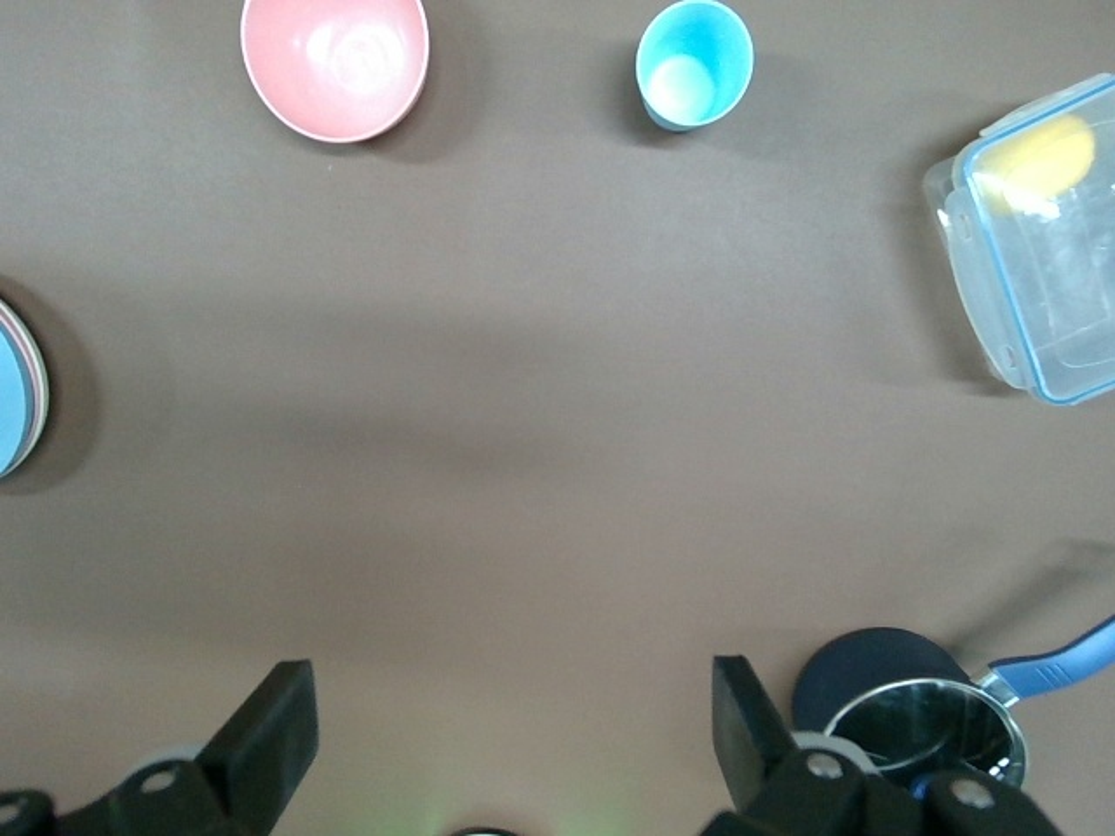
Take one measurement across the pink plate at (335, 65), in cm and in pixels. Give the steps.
Actual size ≈ 12.9 cm
Edge pixels: (248, 71), (425, 71)
Size in pixels = 425 − 248 = 177 px
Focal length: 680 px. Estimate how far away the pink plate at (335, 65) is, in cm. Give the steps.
Distance = focal length × actual size / size in pixels = 680 × 12.9 / 177 = 49.6 cm
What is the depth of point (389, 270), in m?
0.560
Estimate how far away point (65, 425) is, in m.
0.605
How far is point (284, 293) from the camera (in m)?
0.569
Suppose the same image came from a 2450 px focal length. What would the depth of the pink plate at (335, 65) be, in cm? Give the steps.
Distance = focal length × actual size / size in pixels = 2450 × 12.9 / 177 = 178.6 cm
